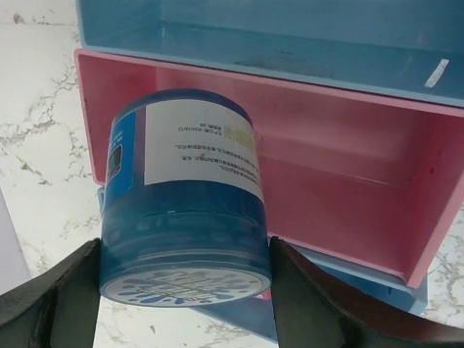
1. What does the round blue pot measure lengthwise in cm? Round it. Answer in JSON.
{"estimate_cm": 8}
2. How wide do my fingers need to spread to hold the round blue pot in cm? Round it. Answer in JSON.
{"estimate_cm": 6}
3. Which lies at the greater depth: the pink tray at (362, 180) or the round blue pot? Answer in JSON.
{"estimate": "pink tray"}
4. What depth does the camera see the blue tray at (284, 19) at in cm? Round it. Answer in JSON.
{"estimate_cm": 19}
